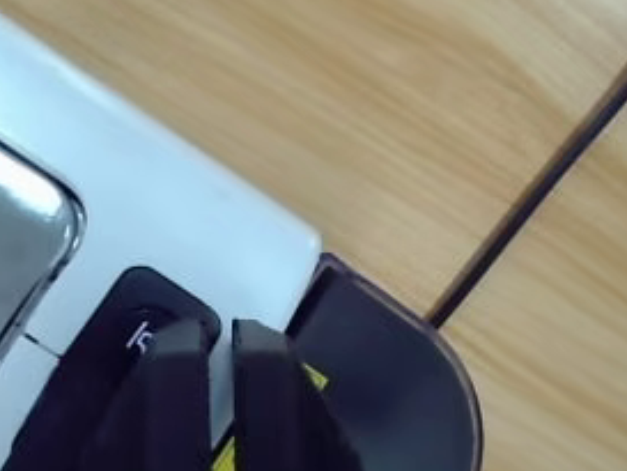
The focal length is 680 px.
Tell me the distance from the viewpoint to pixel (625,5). 0.391 m.
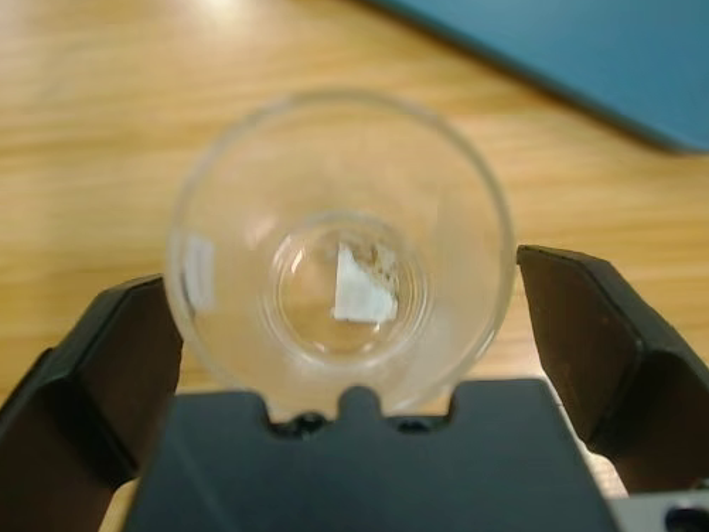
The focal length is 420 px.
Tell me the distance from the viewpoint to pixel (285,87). 0.184 m.
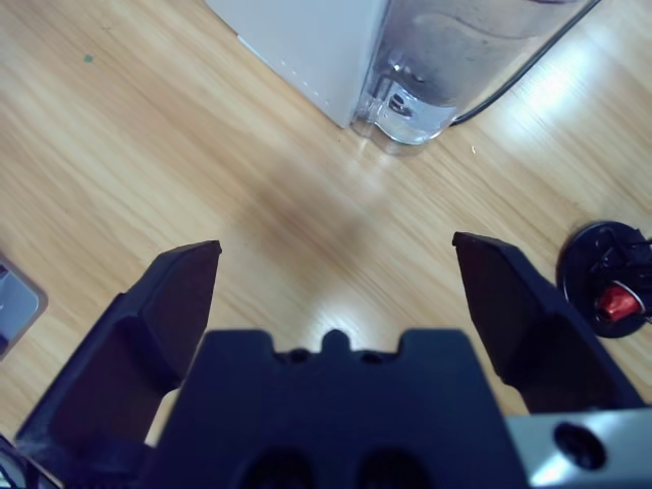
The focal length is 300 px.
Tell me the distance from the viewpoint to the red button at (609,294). 0.253 m.
